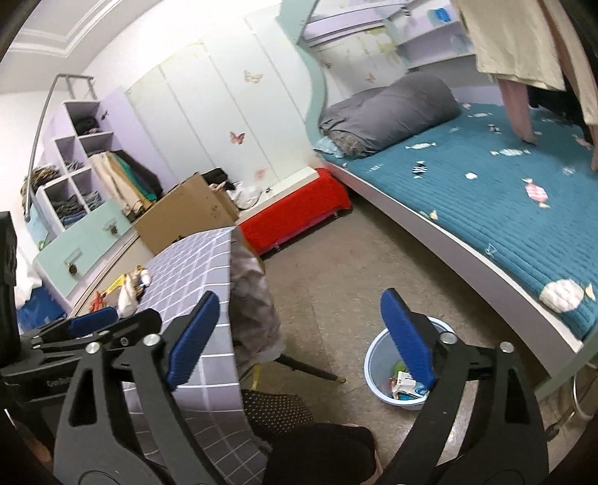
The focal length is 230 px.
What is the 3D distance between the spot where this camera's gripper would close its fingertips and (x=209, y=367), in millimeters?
157

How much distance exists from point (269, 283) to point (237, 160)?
0.99 meters

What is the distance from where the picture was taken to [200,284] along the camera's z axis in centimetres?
28.3

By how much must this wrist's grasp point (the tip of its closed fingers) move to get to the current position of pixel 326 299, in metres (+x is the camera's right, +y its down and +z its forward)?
(0.131, 0.314, 0.997)

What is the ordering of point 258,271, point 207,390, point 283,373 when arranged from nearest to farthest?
point 207,390 → point 258,271 → point 283,373

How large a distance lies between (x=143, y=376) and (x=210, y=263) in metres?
0.28

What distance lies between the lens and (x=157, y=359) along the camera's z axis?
6.1 centimetres

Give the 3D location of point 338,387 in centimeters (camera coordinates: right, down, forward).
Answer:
(13.9, 58.7, 70.5)

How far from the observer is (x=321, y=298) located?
1150mm

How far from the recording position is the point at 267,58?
142.8cm

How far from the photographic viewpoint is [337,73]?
5.096 ft

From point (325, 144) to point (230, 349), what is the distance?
164.6 centimetres

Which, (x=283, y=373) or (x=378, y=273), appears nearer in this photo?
(x=283, y=373)

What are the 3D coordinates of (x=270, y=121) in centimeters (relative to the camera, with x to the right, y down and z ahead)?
(-24.0, -85.4, 165.8)

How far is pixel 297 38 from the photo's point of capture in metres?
1.27

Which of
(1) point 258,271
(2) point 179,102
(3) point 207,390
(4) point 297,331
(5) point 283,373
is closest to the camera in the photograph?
(3) point 207,390

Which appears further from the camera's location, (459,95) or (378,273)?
(459,95)

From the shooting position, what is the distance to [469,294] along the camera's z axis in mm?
709

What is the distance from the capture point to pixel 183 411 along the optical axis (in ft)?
0.54

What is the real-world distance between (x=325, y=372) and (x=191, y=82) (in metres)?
2.04

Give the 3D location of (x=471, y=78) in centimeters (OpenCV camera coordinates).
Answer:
(122.4, -108.5, 103.0)

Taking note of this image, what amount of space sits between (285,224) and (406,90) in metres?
1.23

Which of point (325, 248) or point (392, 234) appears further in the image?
point (325, 248)

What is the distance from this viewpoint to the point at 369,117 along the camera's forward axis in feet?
3.79

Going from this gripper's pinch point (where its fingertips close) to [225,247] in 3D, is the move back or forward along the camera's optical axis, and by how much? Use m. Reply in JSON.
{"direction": "forward", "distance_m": 0.219}

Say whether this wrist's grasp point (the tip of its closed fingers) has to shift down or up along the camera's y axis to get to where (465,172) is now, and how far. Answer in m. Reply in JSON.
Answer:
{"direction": "up", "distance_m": 0.240}

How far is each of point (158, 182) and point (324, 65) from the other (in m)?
1.60
